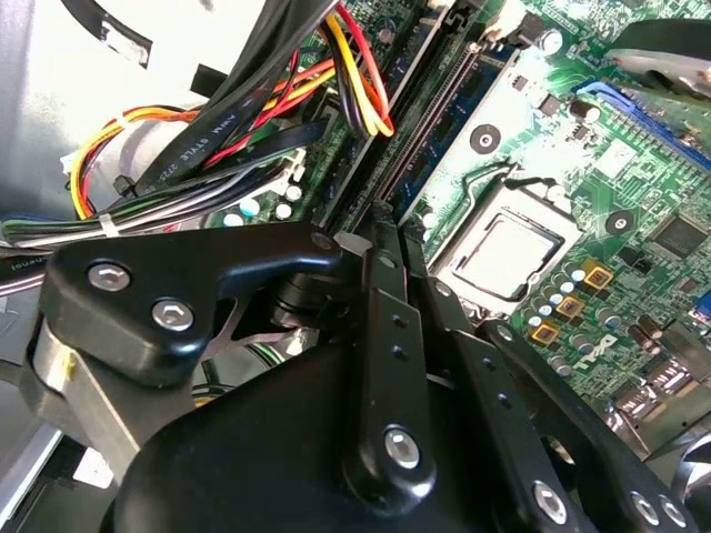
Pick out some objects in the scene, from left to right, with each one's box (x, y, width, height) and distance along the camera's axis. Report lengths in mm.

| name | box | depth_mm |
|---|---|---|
| colorful power cable bundle | [0, 6, 394, 255] | 118 |
| green motherboard | [292, 0, 419, 402] | 187 |

